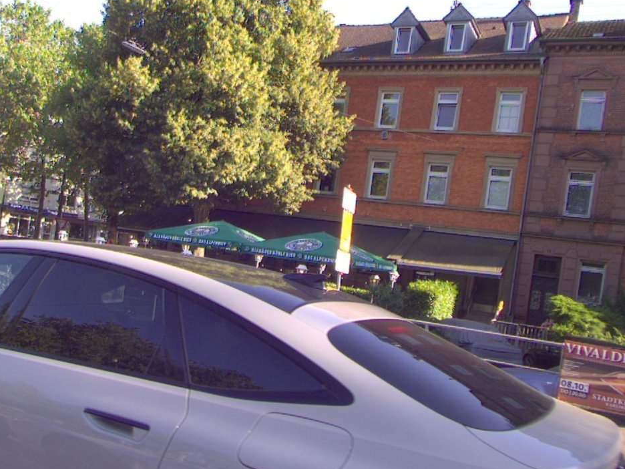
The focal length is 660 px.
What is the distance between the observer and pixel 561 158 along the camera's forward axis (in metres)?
30.7

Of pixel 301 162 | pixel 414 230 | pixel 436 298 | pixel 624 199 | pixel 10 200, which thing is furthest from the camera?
pixel 10 200

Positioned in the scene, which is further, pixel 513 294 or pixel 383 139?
pixel 383 139

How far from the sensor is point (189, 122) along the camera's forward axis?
84.4 ft

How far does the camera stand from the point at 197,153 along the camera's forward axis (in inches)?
998

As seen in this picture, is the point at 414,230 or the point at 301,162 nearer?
the point at 414,230

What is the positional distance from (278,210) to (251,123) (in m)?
5.39

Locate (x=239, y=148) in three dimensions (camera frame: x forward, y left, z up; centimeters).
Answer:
(2540, 287, 318)

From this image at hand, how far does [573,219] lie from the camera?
30167 mm

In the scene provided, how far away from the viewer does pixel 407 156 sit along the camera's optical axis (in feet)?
109

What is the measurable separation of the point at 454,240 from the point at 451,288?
4.61 meters

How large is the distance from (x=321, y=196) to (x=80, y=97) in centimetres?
1317

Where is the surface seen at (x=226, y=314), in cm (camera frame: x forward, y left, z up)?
(216, 29, -26)

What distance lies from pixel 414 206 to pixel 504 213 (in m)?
4.10

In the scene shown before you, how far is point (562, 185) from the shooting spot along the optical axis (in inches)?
1203

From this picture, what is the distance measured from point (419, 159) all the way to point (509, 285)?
707 centimetres

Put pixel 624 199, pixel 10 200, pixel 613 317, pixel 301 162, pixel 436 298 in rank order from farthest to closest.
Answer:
1. pixel 10 200
2. pixel 301 162
3. pixel 624 199
4. pixel 613 317
5. pixel 436 298

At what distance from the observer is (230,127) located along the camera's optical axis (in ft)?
89.7

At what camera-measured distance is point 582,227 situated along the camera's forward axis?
30156 mm

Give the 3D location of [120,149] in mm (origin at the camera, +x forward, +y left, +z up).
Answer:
(26640, 7979, 3418)

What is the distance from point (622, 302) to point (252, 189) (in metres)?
16.1

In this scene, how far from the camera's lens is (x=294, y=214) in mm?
35336
